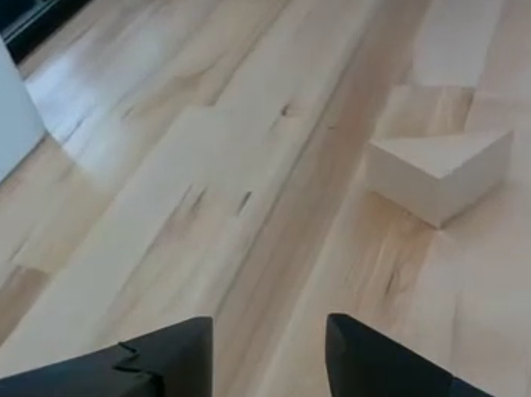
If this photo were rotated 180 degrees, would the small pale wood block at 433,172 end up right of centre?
no
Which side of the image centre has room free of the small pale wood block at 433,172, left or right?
left
